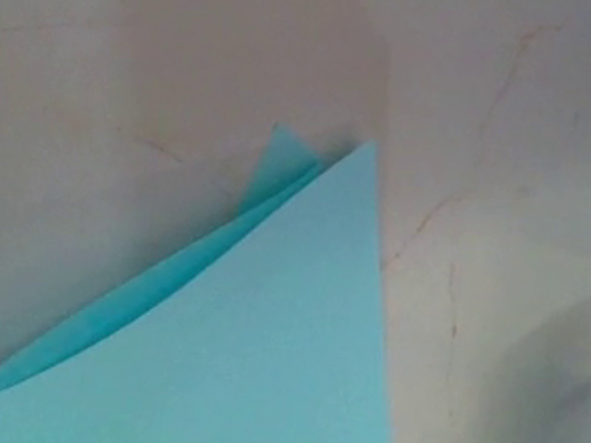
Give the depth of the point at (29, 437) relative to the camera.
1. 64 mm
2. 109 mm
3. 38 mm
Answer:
2. 109 mm
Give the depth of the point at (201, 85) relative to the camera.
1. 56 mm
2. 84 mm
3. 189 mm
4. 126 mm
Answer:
4. 126 mm
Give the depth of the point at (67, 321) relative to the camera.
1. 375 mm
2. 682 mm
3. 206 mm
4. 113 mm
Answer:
4. 113 mm
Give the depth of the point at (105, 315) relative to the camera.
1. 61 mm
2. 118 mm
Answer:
2. 118 mm
